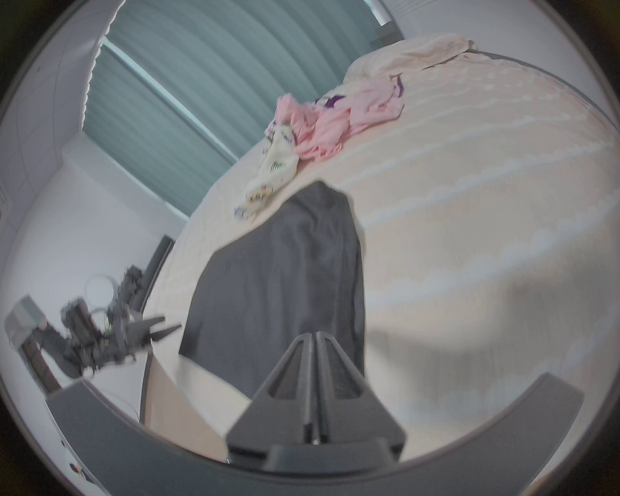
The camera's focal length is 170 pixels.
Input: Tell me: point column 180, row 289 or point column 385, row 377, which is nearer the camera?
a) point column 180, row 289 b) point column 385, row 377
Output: b) point column 385, row 377
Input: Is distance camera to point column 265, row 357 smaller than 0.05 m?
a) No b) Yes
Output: a) No
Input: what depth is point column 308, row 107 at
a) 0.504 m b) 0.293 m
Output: b) 0.293 m
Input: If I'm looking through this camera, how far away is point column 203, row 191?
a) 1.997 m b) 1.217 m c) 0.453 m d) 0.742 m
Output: a) 1.997 m
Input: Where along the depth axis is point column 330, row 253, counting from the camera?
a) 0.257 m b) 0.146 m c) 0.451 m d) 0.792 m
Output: b) 0.146 m
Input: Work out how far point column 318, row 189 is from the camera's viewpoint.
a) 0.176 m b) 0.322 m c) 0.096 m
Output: a) 0.176 m
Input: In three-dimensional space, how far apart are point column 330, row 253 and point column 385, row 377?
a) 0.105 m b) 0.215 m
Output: a) 0.105 m
